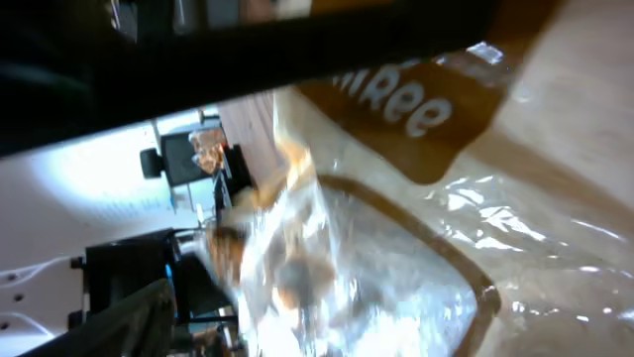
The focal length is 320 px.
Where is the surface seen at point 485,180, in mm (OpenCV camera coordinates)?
(41, 1, 77)

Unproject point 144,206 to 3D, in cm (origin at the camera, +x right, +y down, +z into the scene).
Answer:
(-140.0, 24.1, 263.6)

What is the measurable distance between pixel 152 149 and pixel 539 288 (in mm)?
2842

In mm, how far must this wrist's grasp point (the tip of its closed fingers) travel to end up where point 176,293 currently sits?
245

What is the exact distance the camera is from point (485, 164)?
0.077 metres

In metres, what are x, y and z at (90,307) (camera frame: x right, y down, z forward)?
(-0.174, 0.102, 0.248)

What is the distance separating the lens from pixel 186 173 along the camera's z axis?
2530 mm

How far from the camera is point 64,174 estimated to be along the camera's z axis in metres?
2.440

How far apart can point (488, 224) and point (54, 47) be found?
0.086 meters

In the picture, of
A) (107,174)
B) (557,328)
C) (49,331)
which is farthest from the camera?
(107,174)

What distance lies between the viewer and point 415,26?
54mm

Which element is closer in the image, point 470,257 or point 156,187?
point 470,257

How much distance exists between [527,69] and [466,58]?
0.52 inches

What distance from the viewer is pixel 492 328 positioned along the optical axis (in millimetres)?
75

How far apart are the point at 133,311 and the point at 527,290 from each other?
3.57 inches

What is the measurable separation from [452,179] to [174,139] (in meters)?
2.698

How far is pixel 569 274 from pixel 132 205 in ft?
9.778

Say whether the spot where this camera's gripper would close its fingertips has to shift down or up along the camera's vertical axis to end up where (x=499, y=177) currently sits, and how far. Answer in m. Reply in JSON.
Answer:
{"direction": "up", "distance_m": 0.035}

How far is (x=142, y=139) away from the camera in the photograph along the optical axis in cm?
258.8

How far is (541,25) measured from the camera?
6.1cm

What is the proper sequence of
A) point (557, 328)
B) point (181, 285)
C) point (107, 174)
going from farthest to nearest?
point (107, 174)
point (181, 285)
point (557, 328)

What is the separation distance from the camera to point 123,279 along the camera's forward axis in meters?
0.271

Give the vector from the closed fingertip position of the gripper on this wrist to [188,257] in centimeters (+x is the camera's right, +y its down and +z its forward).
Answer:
(-12.5, 4.5, 22.4)

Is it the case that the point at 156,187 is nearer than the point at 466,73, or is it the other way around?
the point at 466,73

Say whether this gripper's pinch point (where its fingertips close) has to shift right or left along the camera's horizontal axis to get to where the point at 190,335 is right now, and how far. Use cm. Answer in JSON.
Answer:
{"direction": "left", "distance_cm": 10.8}

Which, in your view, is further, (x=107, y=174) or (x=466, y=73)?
(x=107, y=174)

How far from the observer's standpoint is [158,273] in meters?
0.293
